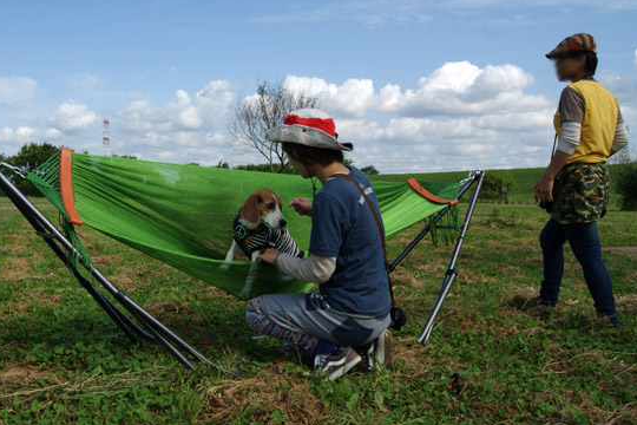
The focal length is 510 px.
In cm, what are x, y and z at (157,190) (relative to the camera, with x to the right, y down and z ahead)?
(-103, -14, 322)

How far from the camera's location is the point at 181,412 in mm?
2320

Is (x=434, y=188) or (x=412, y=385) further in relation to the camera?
(x=434, y=188)

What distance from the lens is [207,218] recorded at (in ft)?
11.5

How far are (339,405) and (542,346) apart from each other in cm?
160

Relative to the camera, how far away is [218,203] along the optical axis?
3584 mm

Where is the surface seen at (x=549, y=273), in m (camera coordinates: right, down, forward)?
(1.83, 0.48, 4.08)

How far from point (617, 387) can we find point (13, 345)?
3.51 m

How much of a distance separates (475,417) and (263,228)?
5.58 ft

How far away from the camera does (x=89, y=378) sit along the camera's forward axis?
2605 mm

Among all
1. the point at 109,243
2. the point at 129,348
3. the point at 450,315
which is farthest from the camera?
the point at 109,243

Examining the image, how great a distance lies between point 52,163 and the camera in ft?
8.58

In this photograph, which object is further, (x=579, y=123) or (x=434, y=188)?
(x=434, y=188)

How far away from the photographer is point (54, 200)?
99.9 inches

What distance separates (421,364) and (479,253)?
5118mm

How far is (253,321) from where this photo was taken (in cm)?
285

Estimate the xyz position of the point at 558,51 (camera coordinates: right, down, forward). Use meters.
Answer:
(1.69, -1.14, 3.63)

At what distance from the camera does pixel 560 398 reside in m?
2.61

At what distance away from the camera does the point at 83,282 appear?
8.93 feet

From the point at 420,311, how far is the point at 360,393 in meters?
1.80

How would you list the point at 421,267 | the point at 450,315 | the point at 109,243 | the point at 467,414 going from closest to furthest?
the point at 467,414, the point at 450,315, the point at 421,267, the point at 109,243

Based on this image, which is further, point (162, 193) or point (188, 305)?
point (188, 305)

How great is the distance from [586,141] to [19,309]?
14.6 ft
